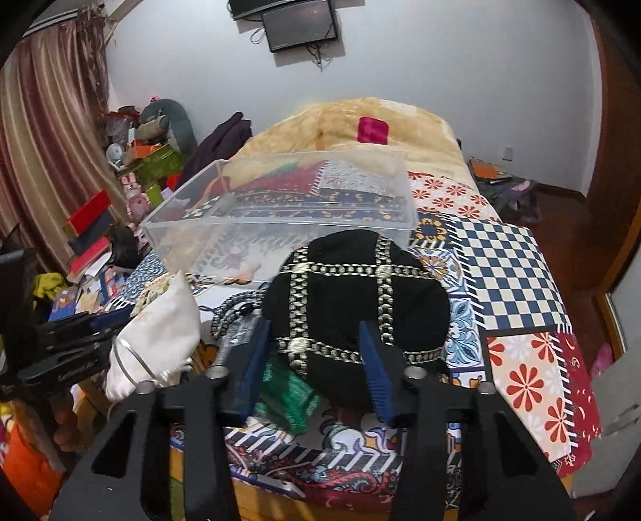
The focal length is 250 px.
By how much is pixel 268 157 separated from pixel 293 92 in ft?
4.25

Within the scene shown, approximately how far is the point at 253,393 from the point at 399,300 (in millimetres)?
80

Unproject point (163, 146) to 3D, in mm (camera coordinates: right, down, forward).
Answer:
(-1034, -818, 1333)

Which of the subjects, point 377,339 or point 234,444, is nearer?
point 377,339

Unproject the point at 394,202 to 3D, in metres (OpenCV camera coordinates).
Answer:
(0.102, -0.080, 0.296)

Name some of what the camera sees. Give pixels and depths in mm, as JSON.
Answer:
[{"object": "bag", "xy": [500, 184], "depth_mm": 957}, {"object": "beige blanket", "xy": [360, 120], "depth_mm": 595}, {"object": "green cloth", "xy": [289, 392], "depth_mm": 109}, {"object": "patchwork quilt", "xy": [508, 272], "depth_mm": 197}]

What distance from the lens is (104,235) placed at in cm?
88.5

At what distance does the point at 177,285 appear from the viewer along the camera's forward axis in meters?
0.15

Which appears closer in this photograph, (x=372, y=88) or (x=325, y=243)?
(x=325, y=243)

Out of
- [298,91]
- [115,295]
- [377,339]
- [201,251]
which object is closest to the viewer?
[377,339]

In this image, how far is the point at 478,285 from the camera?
0.20m

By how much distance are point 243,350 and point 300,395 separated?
0.141 ft

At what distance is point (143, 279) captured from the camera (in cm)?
26.8

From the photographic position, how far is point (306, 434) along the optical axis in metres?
0.13

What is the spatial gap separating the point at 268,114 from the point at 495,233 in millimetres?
1539

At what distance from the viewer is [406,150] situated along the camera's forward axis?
55.2 cm

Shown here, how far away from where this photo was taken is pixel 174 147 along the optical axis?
140.4 centimetres

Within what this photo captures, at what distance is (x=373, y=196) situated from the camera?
301mm
